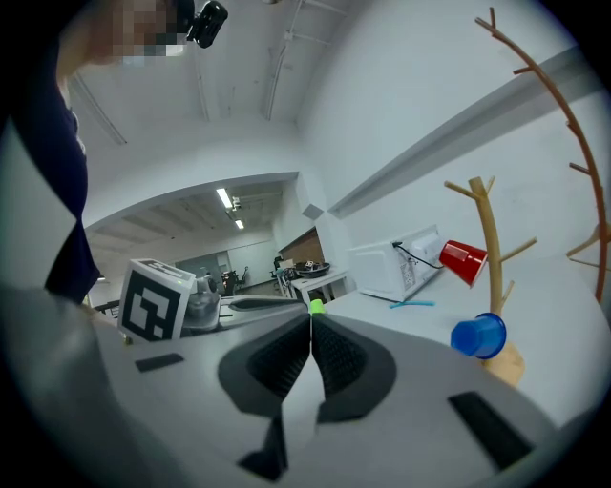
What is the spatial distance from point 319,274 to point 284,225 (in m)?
3.044

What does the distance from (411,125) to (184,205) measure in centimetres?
516.3

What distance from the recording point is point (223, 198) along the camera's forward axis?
3250 millimetres

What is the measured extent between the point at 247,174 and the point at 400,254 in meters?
1.838

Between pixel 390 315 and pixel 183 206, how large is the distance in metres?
5.194

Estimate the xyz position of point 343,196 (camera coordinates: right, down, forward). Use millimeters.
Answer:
(318, -472, 1425)

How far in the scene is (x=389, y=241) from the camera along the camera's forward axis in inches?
19.55

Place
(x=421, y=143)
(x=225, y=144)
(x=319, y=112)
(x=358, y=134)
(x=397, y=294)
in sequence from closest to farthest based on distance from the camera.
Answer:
(x=397, y=294) < (x=421, y=143) < (x=358, y=134) < (x=319, y=112) < (x=225, y=144)

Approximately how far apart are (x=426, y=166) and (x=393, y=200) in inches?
14.45

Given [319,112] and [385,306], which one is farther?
[319,112]

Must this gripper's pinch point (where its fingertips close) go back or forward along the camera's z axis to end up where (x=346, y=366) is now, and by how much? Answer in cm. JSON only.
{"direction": "back", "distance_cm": 4.1}

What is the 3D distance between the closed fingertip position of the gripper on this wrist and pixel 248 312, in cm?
6.6

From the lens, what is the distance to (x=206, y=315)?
0.109 metres

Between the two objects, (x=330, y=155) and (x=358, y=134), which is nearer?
(x=358, y=134)

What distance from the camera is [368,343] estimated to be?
0.203ft

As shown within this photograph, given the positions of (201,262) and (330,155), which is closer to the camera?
(330,155)

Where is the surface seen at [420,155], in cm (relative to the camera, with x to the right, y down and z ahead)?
(71.9, -57.8, 73.7)

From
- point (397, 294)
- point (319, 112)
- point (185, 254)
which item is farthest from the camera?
point (185, 254)

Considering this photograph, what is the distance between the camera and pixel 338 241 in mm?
1778

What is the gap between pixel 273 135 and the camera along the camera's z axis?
1811mm

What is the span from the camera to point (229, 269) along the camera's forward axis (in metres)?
4.931

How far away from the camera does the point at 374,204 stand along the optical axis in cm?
124.9

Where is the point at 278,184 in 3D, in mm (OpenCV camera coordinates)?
(-924, -1591, 3713)

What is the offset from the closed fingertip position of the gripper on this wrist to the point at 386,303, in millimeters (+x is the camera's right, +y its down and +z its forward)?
(321, 207, 441)

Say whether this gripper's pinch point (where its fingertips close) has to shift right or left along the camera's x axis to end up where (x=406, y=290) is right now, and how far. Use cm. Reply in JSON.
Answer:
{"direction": "right", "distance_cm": 37.3}

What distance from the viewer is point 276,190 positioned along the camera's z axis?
147.46 inches

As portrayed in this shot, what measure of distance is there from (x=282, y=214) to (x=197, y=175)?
2909 mm
